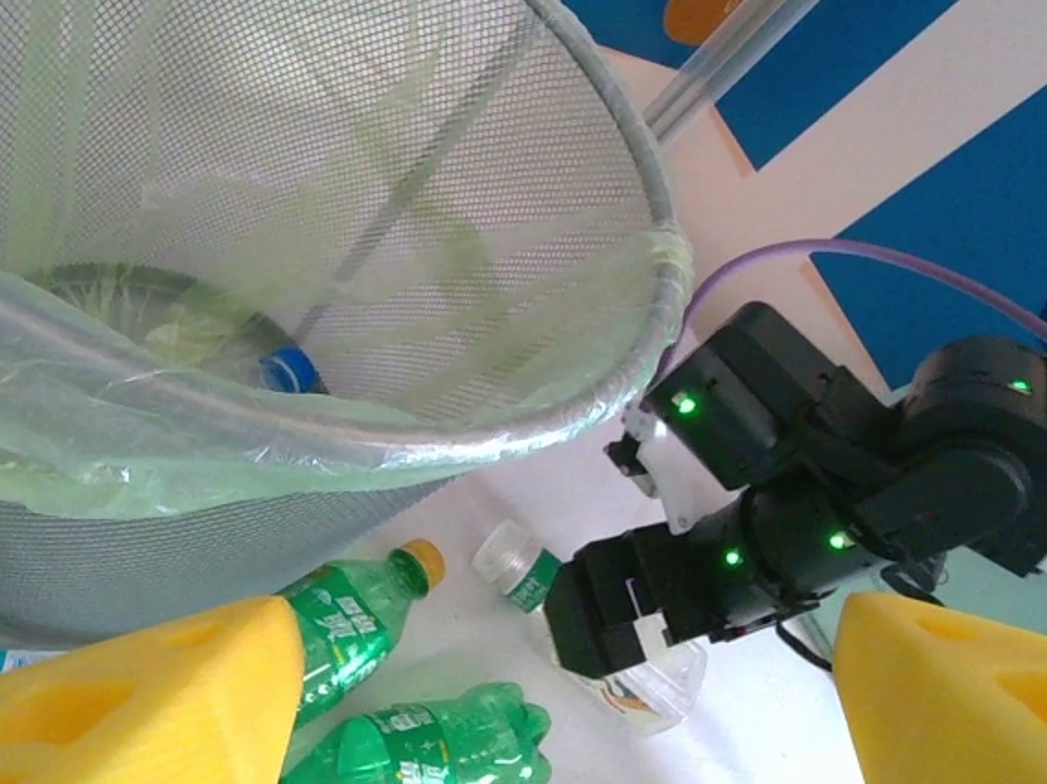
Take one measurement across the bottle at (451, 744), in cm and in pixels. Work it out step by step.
Physical span ~ 11.4 cm
Opposite edges: (319, 744), (538, 744)
Span in the image = 538 - 319 = 219 px
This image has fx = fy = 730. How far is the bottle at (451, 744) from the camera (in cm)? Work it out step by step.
Distance from the camera = focal length * physical span / span in the image = 730 * 11.4 / 219 = 38.0 cm
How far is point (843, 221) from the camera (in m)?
0.736
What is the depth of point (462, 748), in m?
0.354
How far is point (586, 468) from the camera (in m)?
0.589
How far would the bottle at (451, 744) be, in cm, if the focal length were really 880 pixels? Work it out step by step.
Distance from the camera = focal length * physical span / span in the image = 880 * 11.4 / 219 = 45.8 cm
